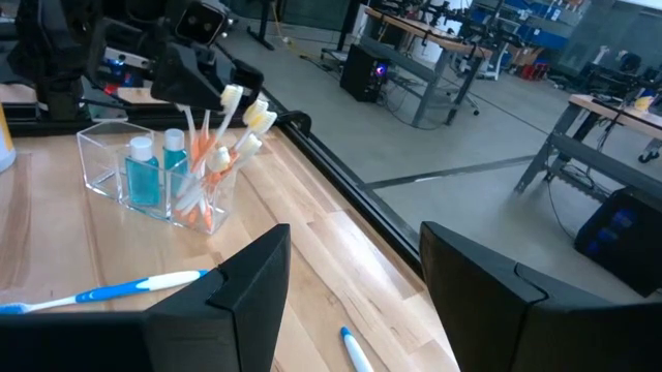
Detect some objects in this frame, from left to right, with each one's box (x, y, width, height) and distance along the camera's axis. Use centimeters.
blue and white toothbrush: [0, 270, 208, 44]; 34.5 cm
wooden workbench: [0, 129, 458, 243]; 36.2 cm
clear plastic organizer: [77, 121, 159, 114]; 41.2 cm
teal liquid bottle: [125, 136, 35, 71]; 38.6 cm
teal liquid bottle: [163, 129, 25, 65]; 41.5 cm
orange and white toothbrush: [175, 147, 57, 71]; 36.9 cm
orange and white toothbrush: [177, 85, 66, 112]; 32.9 cm
orange and white toothbrush: [233, 133, 30, 36]; 35.4 cm
black computer tower: [340, 44, 49, 58]; 347.3 cm
wooden workbench: [365, 7, 127, 52]; 317.5 cm
wooden workbench: [570, 94, 92, 46]; 211.4 cm
black computer tower: [575, 189, 87, 108]; 206.3 cm

